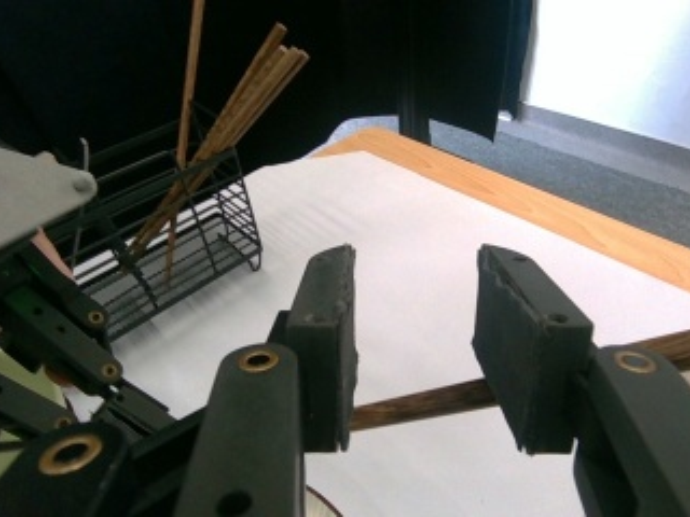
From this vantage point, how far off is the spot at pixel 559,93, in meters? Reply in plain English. Measured from the camera, the spot at pixel 559,93 is 1.749 m away.
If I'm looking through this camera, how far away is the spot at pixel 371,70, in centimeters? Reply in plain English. Looking through the camera, the spot at pixel 371,70 is about 151.8 cm away.
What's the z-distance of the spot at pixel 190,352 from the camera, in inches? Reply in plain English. The spot at pixel 190,352 lies at roughly 15.1 in from the camera.
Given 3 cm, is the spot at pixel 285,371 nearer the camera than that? No
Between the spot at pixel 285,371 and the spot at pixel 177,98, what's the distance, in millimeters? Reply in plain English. Measured in 3D, the distance from the spot at pixel 285,371 to the spot at pixel 177,98 is 1246 mm.
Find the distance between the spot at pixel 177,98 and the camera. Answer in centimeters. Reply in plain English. The range from the camera to the spot at pixel 177,98 is 117.3 cm.
